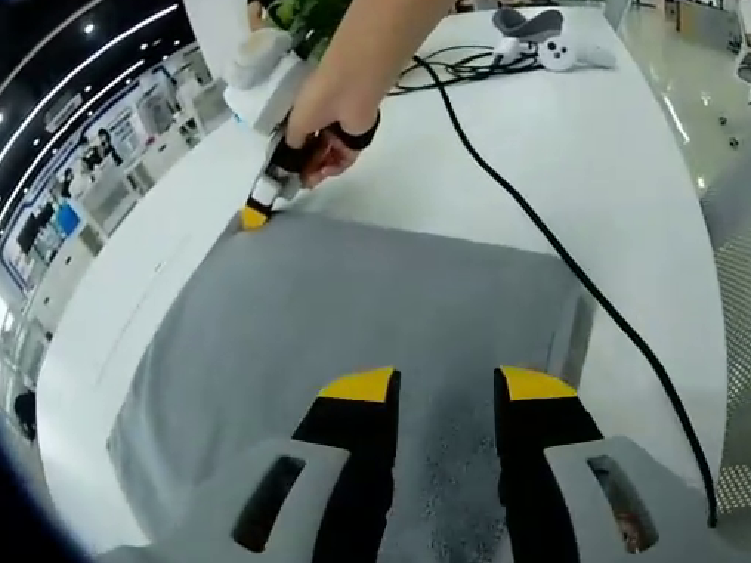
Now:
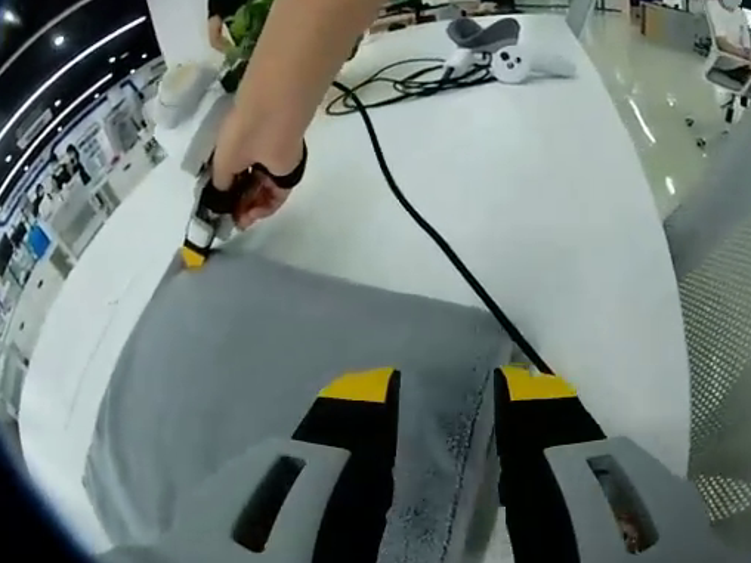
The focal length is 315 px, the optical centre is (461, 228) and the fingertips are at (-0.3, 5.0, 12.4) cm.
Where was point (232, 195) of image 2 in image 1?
[304, 154]
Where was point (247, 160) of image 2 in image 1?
[327, 118]
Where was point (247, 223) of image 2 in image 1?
[316, 182]
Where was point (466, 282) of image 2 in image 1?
[539, 234]
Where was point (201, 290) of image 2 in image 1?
[261, 249]
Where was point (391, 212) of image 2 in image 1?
[455, 179]
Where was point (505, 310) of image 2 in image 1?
[574, 259]
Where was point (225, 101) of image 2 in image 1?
[302, 65]
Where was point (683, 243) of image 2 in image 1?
[714, 223]
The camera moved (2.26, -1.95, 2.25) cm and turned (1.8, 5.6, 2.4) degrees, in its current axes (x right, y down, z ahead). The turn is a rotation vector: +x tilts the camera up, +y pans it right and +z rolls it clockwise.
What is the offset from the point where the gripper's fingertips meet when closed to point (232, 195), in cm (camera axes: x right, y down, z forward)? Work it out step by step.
Match in image 1: (304, 154)
Lens distortion: too large to triangulate
Depth ≈ 20.9 cm
Right of the camera ≈ -18.9 cm
Down from the camera ≈ -2.7 cm
From the fingertips = (right, down, depth) - fingertips = (-18.9, -2.7, 20.9) - (-0.3, 5.0, 12.4) = (-18.6, -7.7, 8.5) cm
Between the fingers? no
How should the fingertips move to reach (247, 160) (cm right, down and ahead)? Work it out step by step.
Match in image 1: (327, 118)
Lens distortion: too large to triangulate
Depth ≈ 17.4 cm
Right of the camera ≈ -14.5 cm
Down from the camera ≈ -4.6 cm
From the fingertips = (right, down, depth) - fingertips = (-14.5, -4.6, 17.4) - (-0.3, 5.0, 12.4) = (-14.2, -9.6, 5.0) cm
Between the fingers? no
